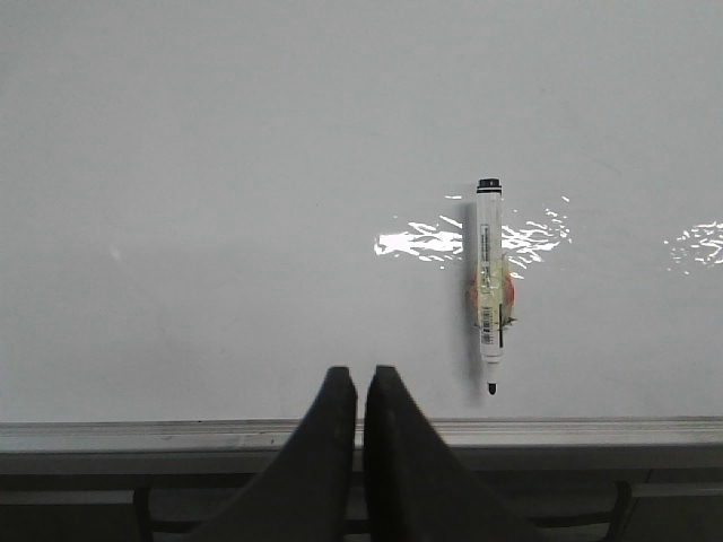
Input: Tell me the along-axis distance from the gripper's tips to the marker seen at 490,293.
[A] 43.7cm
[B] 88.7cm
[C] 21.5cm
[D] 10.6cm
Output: C
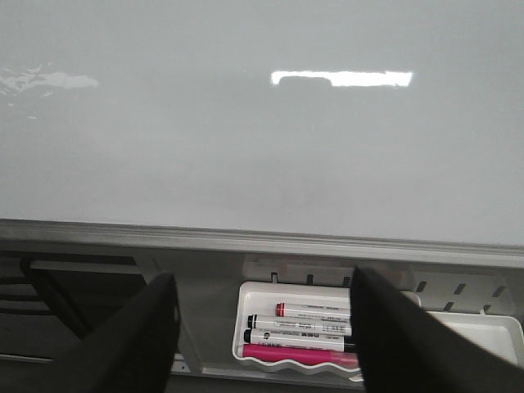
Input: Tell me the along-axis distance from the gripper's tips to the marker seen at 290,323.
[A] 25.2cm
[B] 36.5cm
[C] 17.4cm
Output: A
